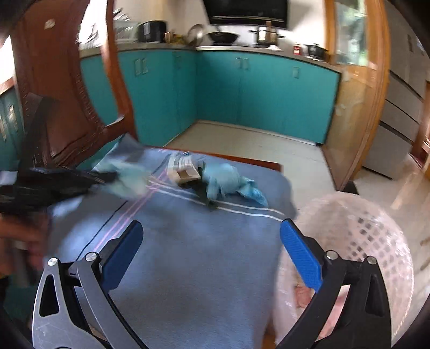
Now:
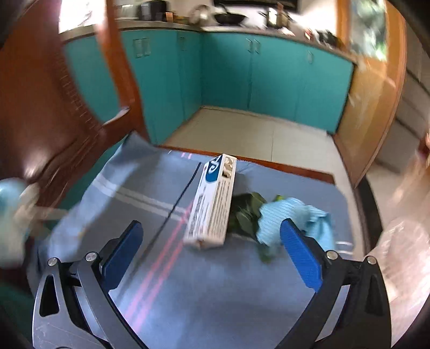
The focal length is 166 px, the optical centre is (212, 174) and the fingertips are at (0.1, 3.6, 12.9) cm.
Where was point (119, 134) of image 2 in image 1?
[116, 134]
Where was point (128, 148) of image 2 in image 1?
[122, 145]
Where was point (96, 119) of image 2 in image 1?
[101, 121]
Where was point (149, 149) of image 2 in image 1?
[137, 147]
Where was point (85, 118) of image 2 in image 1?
[94, 120]
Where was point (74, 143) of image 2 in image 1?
[85, 135]
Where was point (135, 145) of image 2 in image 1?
[127, 143]
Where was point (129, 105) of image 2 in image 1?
[125, 114]
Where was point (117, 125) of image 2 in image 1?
[115, 127]
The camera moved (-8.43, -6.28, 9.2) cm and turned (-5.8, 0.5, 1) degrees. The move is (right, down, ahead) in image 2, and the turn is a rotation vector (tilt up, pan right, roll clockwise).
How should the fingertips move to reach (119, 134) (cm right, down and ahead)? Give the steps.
In image 1: (116, 134)
Lens distortion: too large to triangulate
Depth: about 25.3 cm
Right of the camera: about -16.5 cm
Down from the camera: about -7.0 cm
Offset = (right, down, depth) - fingertips = (-16.5, -7.0, 25.3) - (0.1, 3.6, 12.9) = (-16.6, -10.6, 12.4) cm
If I closed now, would that point be between the fingertips? no
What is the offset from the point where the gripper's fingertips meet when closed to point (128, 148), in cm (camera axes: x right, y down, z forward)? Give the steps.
In image 1: (122, 145)
Lens distortion: too large to triangulate
Depth: about 28.3 cm
Right of the camera: about -15.9 cm
Down from the camera: about -4.9 cm
Offset = (right, down, depth) - fingertips = (-15.9, -4.9, 28.3) - (0.1, 3.6, 12.9) = (-16.0, -8.5, 15.4) cm
If I closed now, would that point be between the fingertips? no
